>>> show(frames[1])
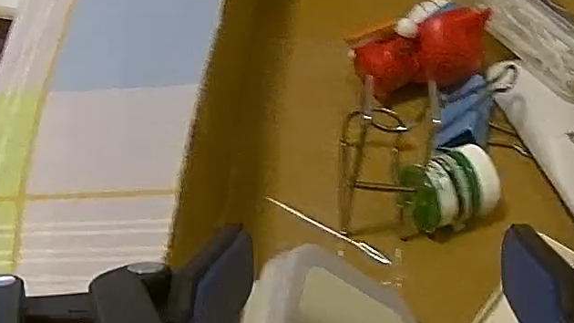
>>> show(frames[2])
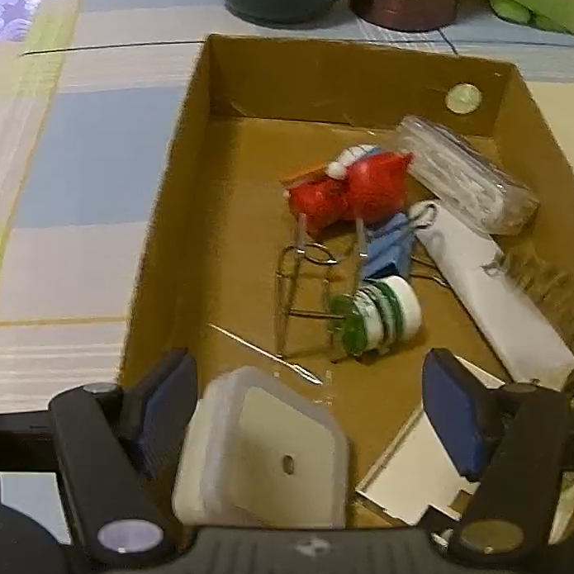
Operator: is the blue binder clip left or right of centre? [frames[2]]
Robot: right
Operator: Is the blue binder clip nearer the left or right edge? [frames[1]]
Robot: right
